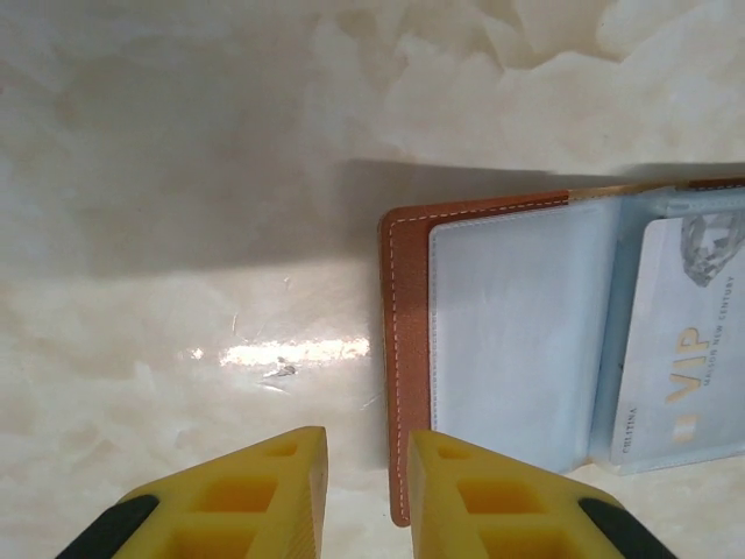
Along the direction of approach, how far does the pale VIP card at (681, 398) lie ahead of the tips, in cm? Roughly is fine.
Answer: For the fingertips to be even with the pale VIP card at (681, 398), the arm must advance 5 centimeters.
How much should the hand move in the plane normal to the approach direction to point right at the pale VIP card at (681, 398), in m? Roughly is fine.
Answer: To line the gripper up with the pale VIP card at (681, 398) in its own frame, it should move 0.10 meters to the right and 0.03 meters down.
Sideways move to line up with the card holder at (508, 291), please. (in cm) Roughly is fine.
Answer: Measured sideways from the fingers, the position of the card holder at (508, 291) is 4 centimeters to the right.
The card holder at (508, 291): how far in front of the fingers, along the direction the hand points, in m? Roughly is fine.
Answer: The approach depth from the fingertips to the card holder at (508, 291) is about 0.04 meters.
